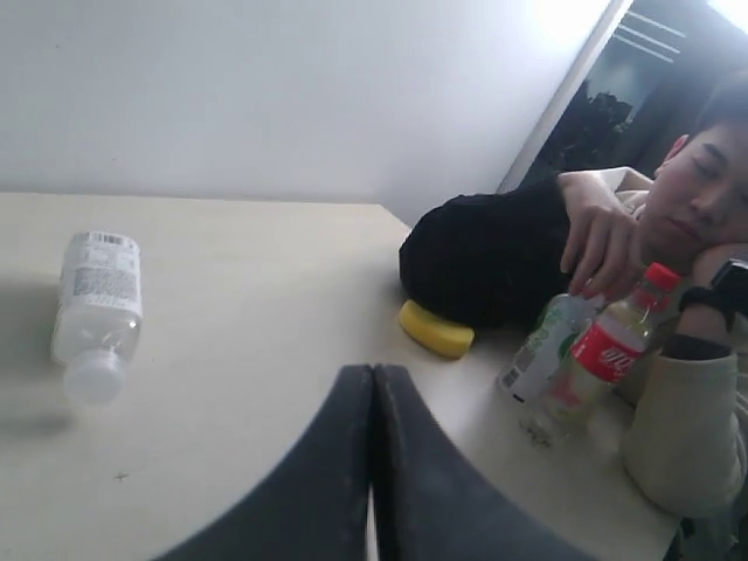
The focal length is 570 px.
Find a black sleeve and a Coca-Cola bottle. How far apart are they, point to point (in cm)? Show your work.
Black sleeve: at (482, 256), depth: about 73.7 cm
Coca-Cola bottle: at (603, 353), depth: about 62.6 cm
Gap in the image plane: about 15.1 cm
Depth gap = 73.7 - 62.6 = 11.1 cm
Straight-line distance = sqrt(gap in the image plane^2 + depth gap^2) = sqrt(15.1^2 + 11.1^2) = 18.7 cm
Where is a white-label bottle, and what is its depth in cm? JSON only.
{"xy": [99, 312], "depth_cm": 45.0}
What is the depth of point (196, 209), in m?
0.79
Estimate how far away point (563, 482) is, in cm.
63.8
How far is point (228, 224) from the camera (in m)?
0.80
